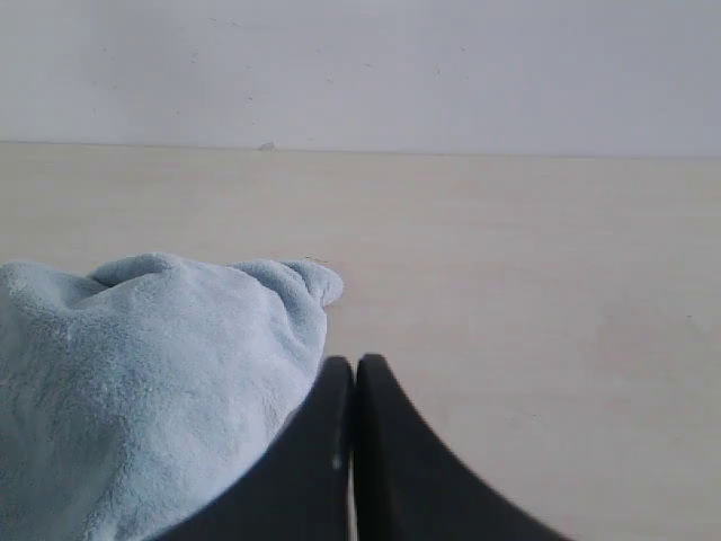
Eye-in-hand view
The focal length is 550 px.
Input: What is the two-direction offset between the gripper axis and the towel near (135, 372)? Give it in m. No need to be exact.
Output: left: 0.10 and down: 0.07
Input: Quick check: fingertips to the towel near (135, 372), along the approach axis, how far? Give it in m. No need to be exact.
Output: 0.12
